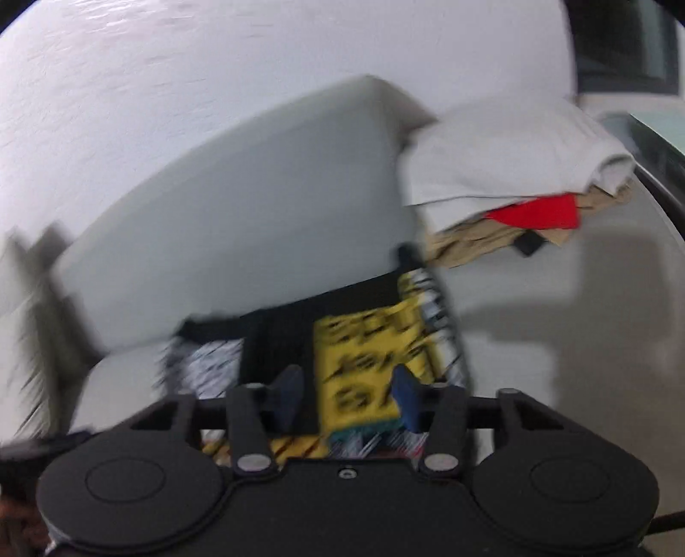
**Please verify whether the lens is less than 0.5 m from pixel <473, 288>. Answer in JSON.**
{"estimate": true}

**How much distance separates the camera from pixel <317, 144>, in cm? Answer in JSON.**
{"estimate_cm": 34.3}

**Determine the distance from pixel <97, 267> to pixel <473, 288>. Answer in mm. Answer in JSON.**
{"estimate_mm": 653}

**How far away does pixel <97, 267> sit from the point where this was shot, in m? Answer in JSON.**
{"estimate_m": 0.487}

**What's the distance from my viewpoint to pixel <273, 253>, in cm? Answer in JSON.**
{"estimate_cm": 41.5}

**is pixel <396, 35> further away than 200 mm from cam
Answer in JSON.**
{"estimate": true}

